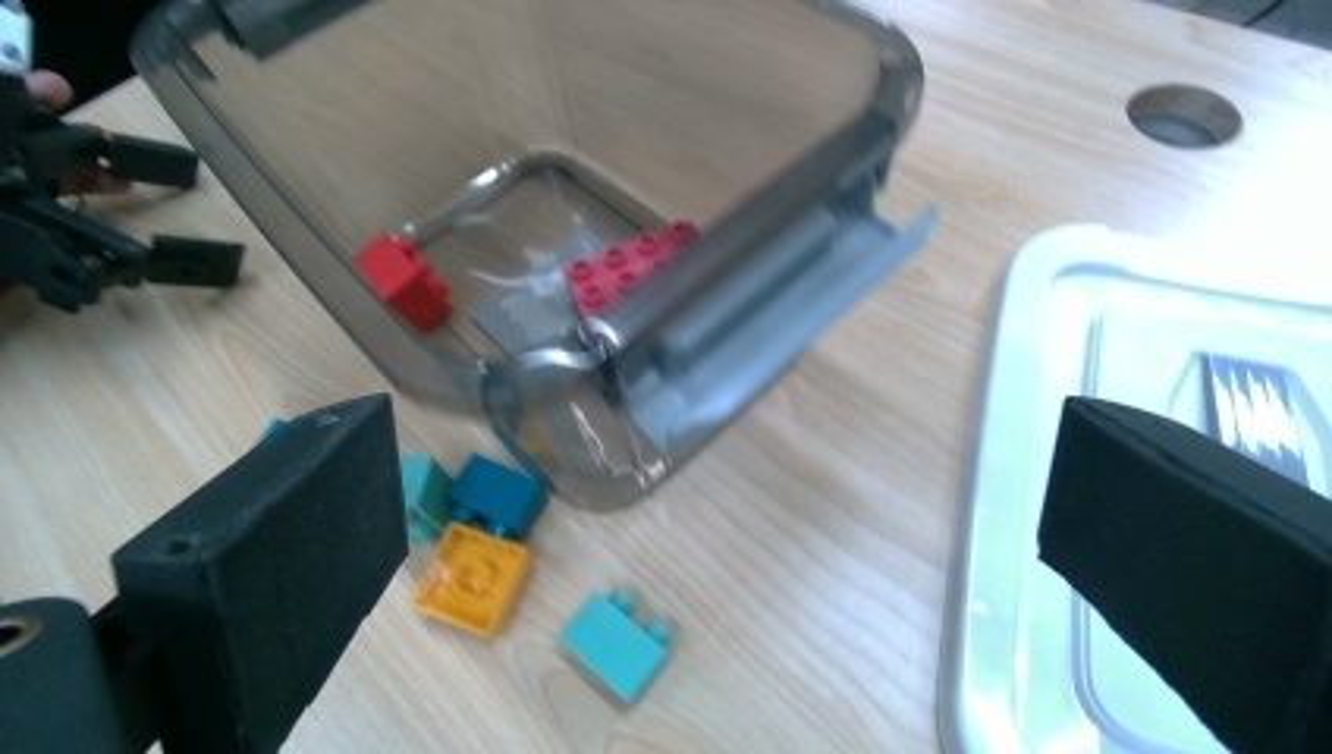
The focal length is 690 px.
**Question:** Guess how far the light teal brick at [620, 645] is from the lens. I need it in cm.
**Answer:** Approximately 21.7 centimetres.

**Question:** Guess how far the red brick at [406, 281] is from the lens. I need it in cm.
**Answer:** Approximately 28.6 centimetres.

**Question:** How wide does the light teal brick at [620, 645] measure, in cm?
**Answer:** Around 2.3 centimetres across.

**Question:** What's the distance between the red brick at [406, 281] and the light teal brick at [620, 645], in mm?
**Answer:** The distance is about 171 millimetres.

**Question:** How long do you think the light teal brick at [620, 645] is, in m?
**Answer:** It's 0.032 metres long.

